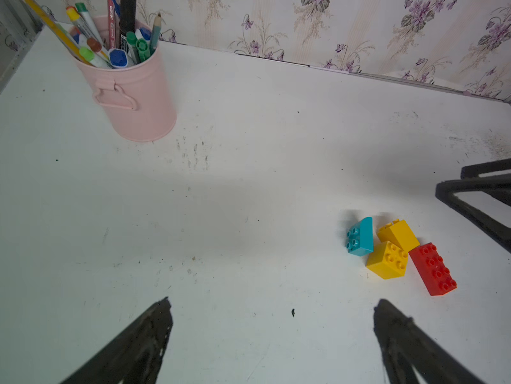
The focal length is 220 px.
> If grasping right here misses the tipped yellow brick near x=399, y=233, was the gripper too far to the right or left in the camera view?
left
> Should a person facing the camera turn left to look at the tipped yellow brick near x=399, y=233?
yes
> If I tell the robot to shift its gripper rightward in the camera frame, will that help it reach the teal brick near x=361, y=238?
yes
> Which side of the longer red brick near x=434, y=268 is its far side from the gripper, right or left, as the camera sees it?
right
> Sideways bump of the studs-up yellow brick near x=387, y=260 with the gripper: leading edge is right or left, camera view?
right
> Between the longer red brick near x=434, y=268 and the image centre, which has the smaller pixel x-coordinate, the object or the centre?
the centre
